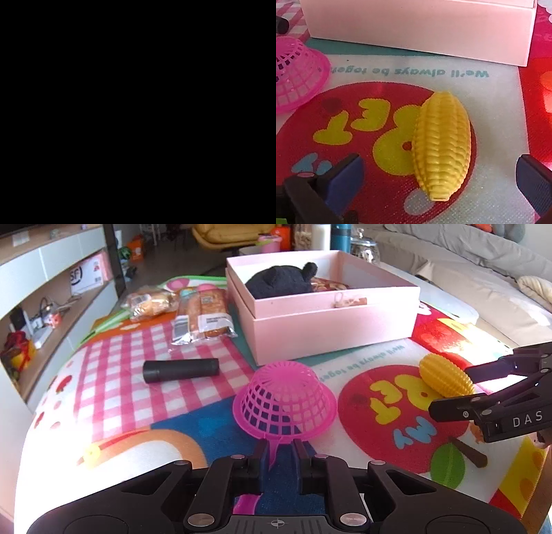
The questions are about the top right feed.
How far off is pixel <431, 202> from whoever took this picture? 0.158 metres
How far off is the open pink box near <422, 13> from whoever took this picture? 0.220 metres
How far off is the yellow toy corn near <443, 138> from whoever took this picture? 0.153 metres
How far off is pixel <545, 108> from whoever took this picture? 0.192 metres
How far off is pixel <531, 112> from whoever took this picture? 0.191 metres
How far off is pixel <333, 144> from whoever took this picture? 0.193 metres
